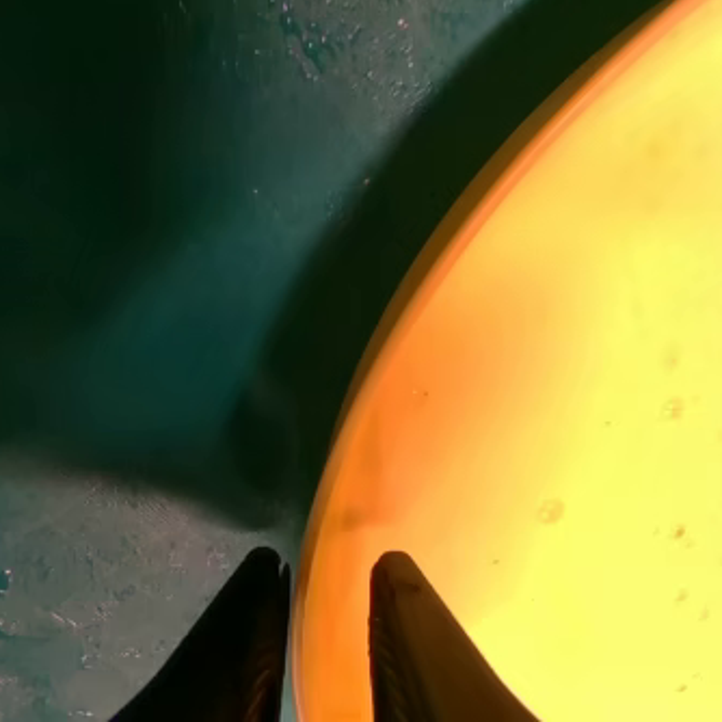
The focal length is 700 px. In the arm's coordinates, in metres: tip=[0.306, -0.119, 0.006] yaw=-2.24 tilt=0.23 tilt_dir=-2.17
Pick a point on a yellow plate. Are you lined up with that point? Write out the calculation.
Yellow plate: pixel (679, 437)
Going straight down, the gripper lands at: (310, 542)
Offset right in the picture ≈ 0.059 m
Offset up in the picture ≈ 0.010 m
Picture right, in the arm's axes = (cos(yaw), sin(yaw)) = (cos(-2.24), sin(-2.24)) = (-0.620, -0.784)
Picture up, in the arm's axes = (-sin(yaw), cos(yaw)) = (0.784, -0.620)
Move = offset right × picture right + offset up × picture up = 0.059 × (-0.620, -0.784) + 0.010 × (0.784, -0.620) = (-0.029, -0.052) m
New position = tip + move = (0.306, -0.119) + (-0.029, -0.052) = (0.277, -0.171) m
Distance to move = √((-0.029)² + (-0.052)²) = 0.060 m
Lined up (within 0.02 m)? 0.060 ≥ 0.02, so no
